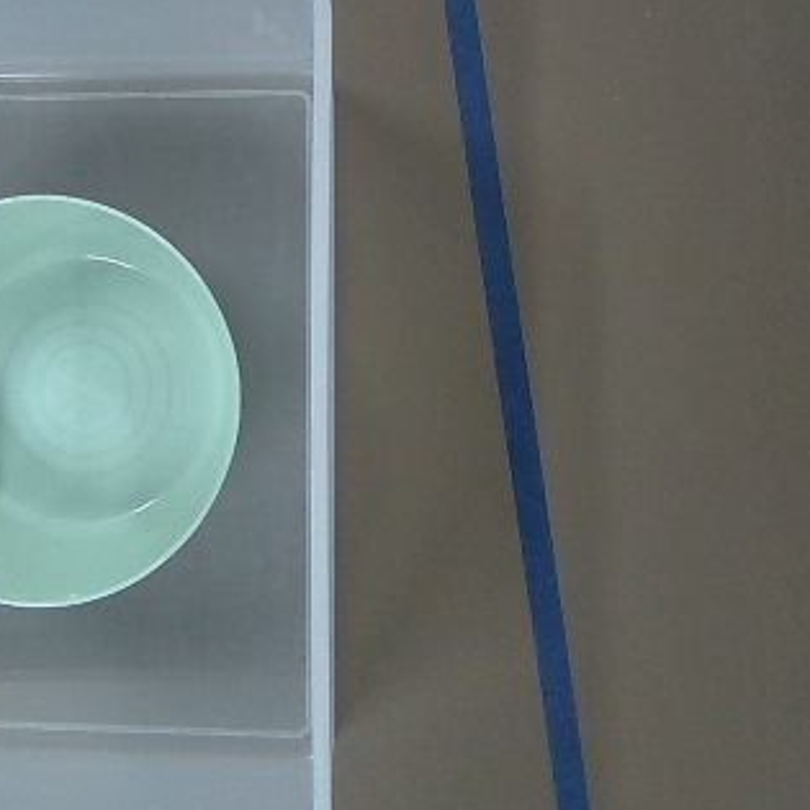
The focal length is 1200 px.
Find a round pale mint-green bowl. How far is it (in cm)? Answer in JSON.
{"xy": [39, 358], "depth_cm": 39.6}
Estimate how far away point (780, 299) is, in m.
0.38
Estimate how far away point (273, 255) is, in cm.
39.2
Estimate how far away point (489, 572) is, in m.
0.38
